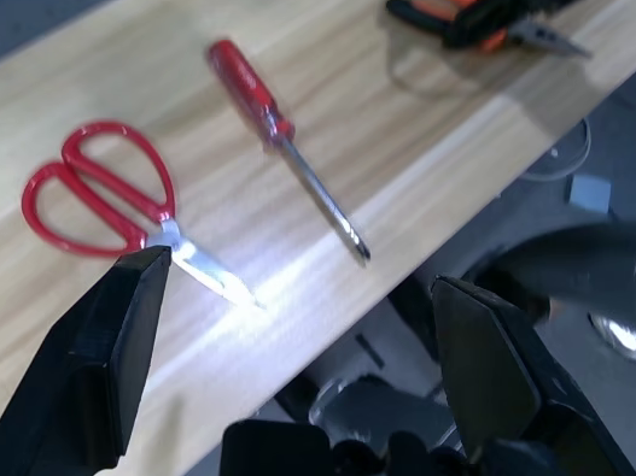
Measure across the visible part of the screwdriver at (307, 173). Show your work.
Real size: about 18.2 cm
Edge pixels: (214, 43), (368, 259)
Apparent size = sqrt((368 - 214)^2 + (259 - 43)^2) = 265 px
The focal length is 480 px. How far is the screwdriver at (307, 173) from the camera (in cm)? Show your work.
Depth = focal length * real size / apparent size = 480 * 18.2 / 265 = 33.0 cm
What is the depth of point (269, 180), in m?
0.32
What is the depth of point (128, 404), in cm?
9.2
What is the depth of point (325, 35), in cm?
35.5
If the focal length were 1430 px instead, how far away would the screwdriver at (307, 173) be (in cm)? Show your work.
Depth = focal length * real size / apparent size = 1430 * 18.2 / 265 = 98.2 cm
